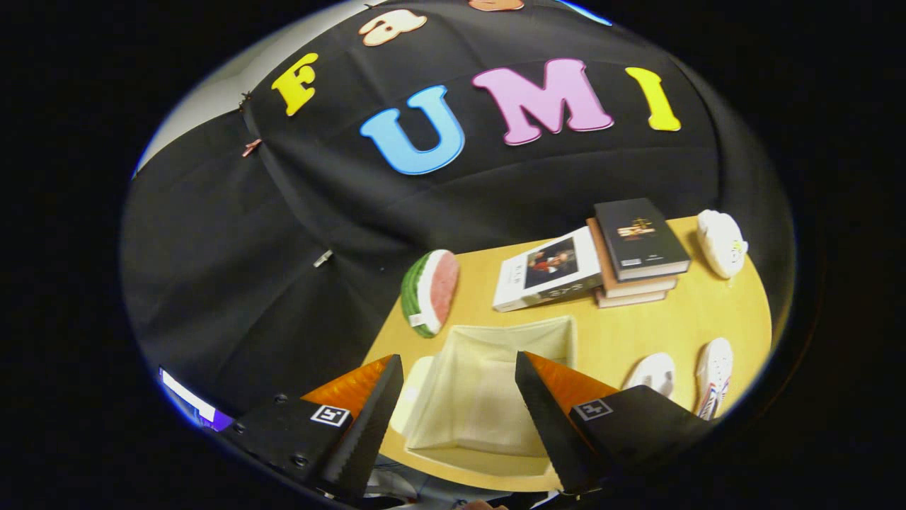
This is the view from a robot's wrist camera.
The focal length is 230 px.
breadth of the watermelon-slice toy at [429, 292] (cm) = 15.5
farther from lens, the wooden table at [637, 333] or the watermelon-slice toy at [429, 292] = watermelon-slice toy
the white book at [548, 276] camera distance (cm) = 48.7
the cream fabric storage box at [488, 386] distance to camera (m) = 0.402
